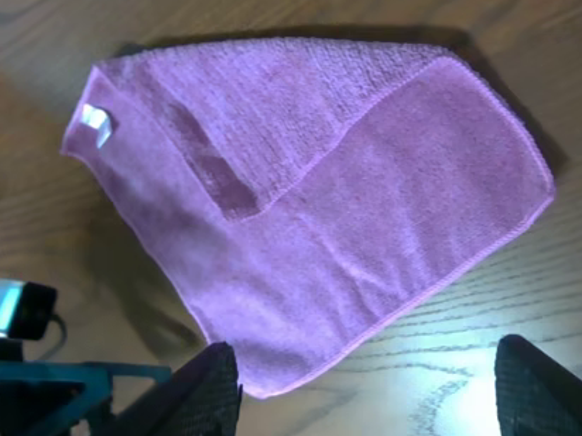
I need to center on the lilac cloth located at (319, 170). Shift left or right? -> left
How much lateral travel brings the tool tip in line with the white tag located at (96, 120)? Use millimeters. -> left 223 mm
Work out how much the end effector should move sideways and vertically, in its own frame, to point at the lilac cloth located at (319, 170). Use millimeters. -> left 26 mm / down 33 mm
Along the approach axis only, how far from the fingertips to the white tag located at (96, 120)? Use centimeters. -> 30.7 cm
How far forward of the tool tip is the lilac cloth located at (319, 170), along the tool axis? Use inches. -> 8.4 in
